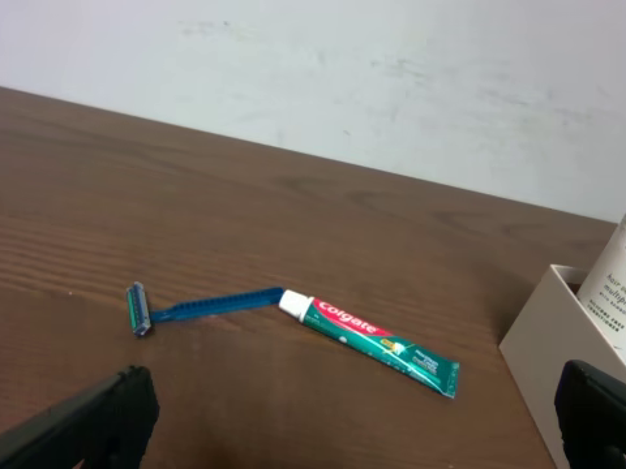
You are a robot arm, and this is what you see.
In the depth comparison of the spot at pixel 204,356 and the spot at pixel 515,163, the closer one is the spot at pixel 204,356.
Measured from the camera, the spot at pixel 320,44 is 0.536 meters away.
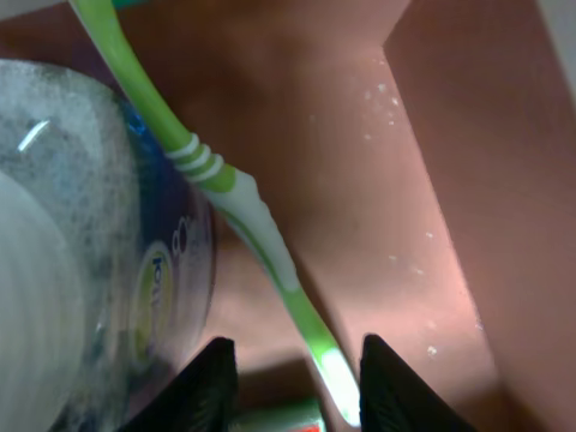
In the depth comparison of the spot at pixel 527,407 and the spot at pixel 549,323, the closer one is the spot at pixel 549,323.
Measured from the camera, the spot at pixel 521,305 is 0.130 meters away.
